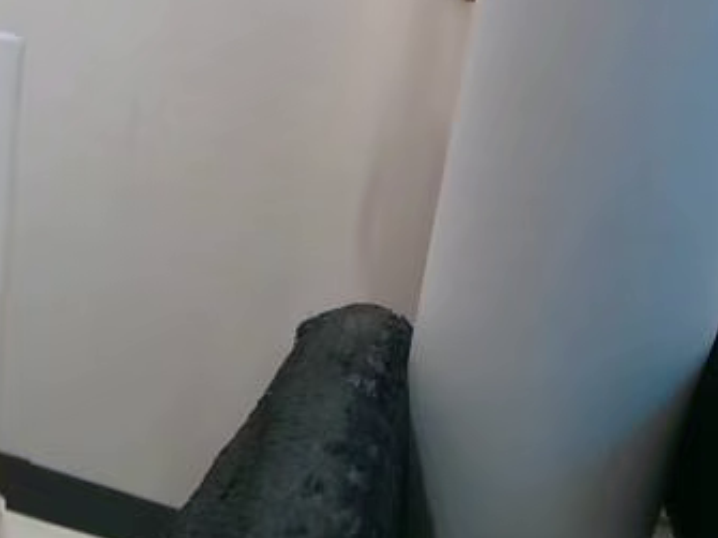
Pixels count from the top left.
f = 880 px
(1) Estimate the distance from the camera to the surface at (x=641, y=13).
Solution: 2.6 inches.
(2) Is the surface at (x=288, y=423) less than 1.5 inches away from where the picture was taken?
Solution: No.
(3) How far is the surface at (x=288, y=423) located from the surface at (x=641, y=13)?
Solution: 1.7 inches.
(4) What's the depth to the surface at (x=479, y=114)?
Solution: 3.0 inches.
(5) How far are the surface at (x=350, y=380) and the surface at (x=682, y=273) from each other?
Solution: 1.2 inches.
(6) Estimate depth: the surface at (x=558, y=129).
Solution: 2.8 inches.
